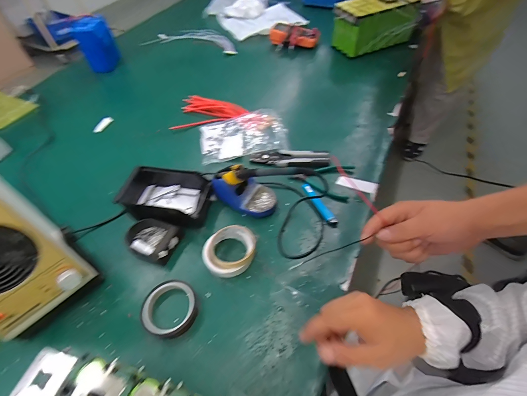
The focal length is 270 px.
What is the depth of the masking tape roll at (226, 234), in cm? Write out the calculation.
Edges: (201, 251), (255, 251)
Physical size ≈ 10.4 cm
Apparent size = 255 - 201 = 54 px
Distance from the camera = focal length · physical size / apparent size = 270 · 10.4 / 54 = 52.0 cm
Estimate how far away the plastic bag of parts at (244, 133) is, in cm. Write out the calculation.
Edges: (199, 144), (285, 126)
Physical size ≈ 23.6 cm
Apparent size = √((285 - 199)² + (144 - 126)²) = 88 px
Distance from the camera = focal length · physical size / apparent size = 270 · 23.6 / 88 = 72.4 cm
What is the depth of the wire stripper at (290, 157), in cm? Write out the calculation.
Edges: (250, 156), (331, 160)
Physical size ≈ 20.4 cm
Apparent size = √((331 - 250)² + (160 - 156)²) = 81 px
Distance from the camera = focal length · physical size / apparent size = 270 · 20.4 / 81 = 68.0 cm
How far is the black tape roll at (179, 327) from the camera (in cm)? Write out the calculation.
Edges: (169, 280), (169, 338)
Physical size ≈ 10.1 cm
Apparent size = 338 - 280 = 58 px
Distance from the camera = focal length · physical size / apparent size = 270 · 10.1 / 58 = 47.0 cm
